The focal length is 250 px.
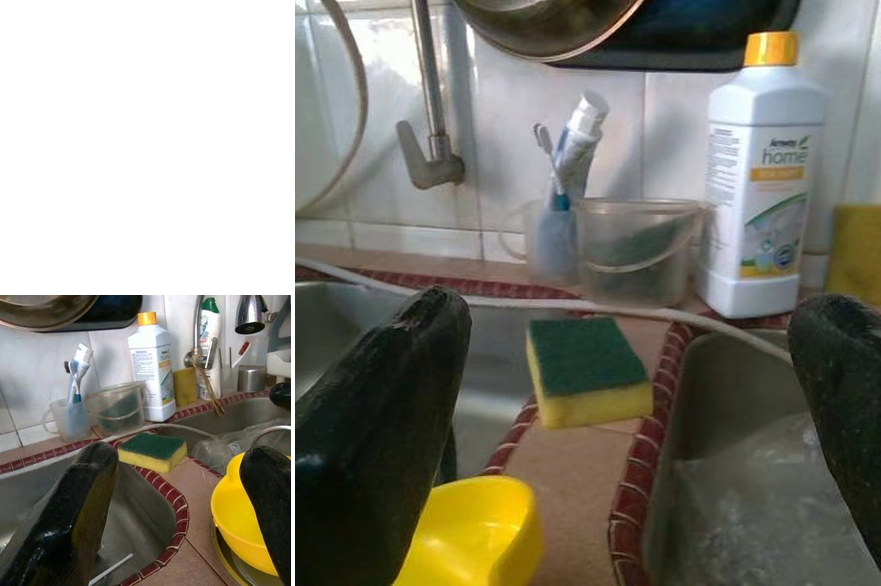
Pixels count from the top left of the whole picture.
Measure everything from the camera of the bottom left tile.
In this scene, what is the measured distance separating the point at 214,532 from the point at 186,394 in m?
0.448

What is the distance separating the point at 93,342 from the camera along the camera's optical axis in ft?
1.701

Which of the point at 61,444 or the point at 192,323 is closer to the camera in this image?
the point at 61,444

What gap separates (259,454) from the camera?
92 mm

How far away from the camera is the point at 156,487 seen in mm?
346

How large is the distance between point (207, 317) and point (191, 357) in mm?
99

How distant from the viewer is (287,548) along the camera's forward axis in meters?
0.068

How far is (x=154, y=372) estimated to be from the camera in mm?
500

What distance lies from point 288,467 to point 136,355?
0.471 metres

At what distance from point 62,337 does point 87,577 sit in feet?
1.656

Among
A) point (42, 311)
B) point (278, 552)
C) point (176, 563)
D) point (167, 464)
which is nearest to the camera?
point (278, 552)

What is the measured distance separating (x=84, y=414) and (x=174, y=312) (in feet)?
1.078

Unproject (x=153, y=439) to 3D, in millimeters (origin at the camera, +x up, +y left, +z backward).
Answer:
(2, -14, -413)

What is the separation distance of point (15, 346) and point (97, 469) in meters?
0.479

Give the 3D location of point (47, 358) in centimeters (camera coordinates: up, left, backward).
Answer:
(16.2, 19.3, -49.0)

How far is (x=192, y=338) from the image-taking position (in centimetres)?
61.9

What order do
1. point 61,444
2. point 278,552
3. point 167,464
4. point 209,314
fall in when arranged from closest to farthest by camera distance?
point 278,552 < point 167,464 < point 61,444 < point 209,314

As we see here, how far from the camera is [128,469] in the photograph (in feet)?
1.378

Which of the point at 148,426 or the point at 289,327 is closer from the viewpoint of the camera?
the point at 148,426

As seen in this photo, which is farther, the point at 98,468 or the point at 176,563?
the point at 176,563

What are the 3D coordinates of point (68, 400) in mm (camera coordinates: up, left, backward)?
(77, 146, -475)

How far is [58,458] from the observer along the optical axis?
466 millimetres

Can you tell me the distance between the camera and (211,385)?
24.49 inches
